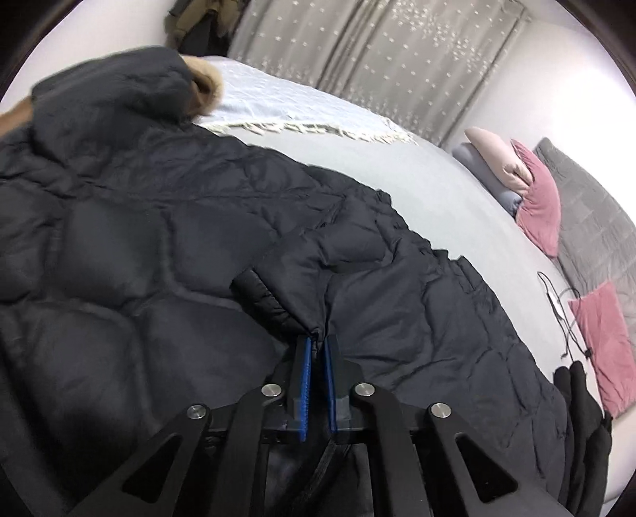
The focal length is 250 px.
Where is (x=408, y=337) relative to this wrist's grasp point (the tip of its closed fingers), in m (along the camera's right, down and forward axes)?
(0.060, 0.003, 0.028)

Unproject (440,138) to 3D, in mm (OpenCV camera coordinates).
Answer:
(1247, -1449, 2002)

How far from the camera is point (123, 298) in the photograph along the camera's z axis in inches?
3.98

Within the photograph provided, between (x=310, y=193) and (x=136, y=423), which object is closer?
(x=136, y=423)

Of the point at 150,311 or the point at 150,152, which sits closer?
the point at 150,311

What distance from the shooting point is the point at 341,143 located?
1.342 feet

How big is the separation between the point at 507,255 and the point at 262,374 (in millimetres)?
586

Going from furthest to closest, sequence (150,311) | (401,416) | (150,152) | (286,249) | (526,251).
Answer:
(526,251) > (150,152) > (286,249) > (150,311) > (401,416)

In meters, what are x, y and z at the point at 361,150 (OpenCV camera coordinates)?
(0.083, -0.249, 0.426)

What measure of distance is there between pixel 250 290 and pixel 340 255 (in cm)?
7.0

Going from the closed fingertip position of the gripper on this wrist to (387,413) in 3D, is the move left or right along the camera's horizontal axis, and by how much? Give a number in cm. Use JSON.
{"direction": "right", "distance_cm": 1.9}

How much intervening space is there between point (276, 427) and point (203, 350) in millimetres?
63

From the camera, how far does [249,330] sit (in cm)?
12.5

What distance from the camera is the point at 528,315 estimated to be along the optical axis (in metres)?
0.31

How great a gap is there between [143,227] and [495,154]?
57.92 inches

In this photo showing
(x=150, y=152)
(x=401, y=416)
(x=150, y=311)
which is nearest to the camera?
(x=401, y=416)

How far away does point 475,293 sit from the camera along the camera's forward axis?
9.30 inches

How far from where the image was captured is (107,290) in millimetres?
95

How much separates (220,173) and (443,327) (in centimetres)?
22.9

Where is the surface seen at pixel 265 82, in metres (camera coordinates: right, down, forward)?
(-0.187, -0.687, 0.641)

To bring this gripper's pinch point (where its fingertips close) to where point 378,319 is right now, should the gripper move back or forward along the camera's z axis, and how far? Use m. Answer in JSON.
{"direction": "forward", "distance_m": 0.025}

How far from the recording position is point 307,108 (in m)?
0.52

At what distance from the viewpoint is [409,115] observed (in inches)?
71.67

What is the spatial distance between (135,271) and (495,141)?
1.62 meters

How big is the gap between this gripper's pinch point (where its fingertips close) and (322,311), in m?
0.02

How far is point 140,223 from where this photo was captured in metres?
0.13

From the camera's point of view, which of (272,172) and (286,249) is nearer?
(286,249)
